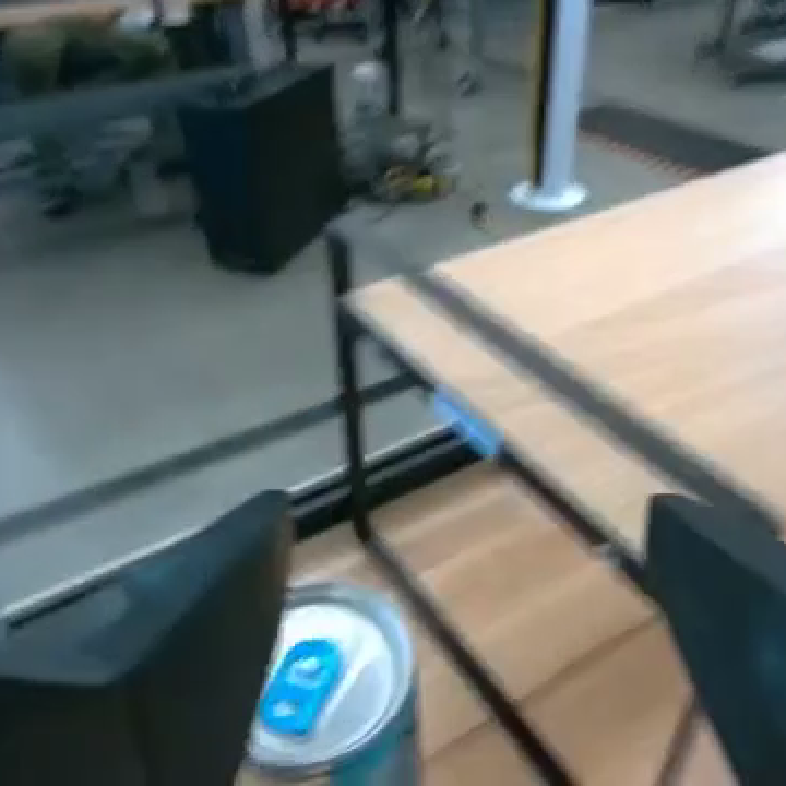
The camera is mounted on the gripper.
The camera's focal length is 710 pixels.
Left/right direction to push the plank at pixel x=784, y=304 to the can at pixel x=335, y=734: left.
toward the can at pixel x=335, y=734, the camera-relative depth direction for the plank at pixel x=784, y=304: closer
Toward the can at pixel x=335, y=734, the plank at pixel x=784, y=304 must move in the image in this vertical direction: down.
